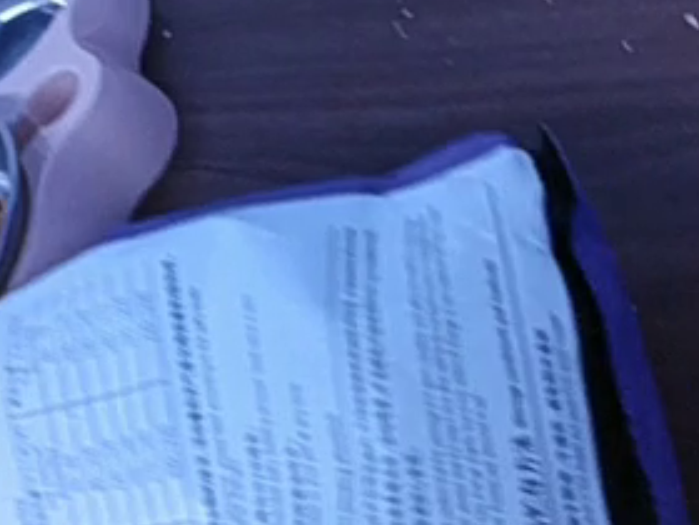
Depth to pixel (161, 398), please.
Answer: The depth is 22.5 cm.
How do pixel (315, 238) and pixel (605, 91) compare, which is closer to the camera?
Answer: Pixel (315, 238) is the nearer one.
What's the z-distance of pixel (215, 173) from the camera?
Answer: I'd say 39.9 cm.
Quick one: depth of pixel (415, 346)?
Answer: Somewhere near 20.1 cm.
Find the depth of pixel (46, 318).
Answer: Close to 24.4 cm.
